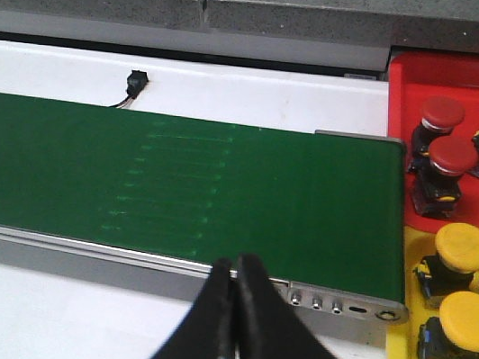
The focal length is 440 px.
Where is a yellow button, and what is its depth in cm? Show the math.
Location: (472, 320)
Edge pixels: (472, 292), (472, 350)
Size in the image = 350 - 292 = 58 px
Actual size ~ 3.6 cm
Distance = focal length * actual size / size in the image = 440 * 3.6 / 58 = 27.3 cm
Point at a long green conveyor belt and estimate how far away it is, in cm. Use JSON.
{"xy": [195, 190], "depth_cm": 36.7}
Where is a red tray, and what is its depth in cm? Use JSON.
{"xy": [478, 81], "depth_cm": 51.6}
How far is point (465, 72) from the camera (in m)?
0.512
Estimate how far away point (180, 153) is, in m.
0.395
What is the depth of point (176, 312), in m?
0.374
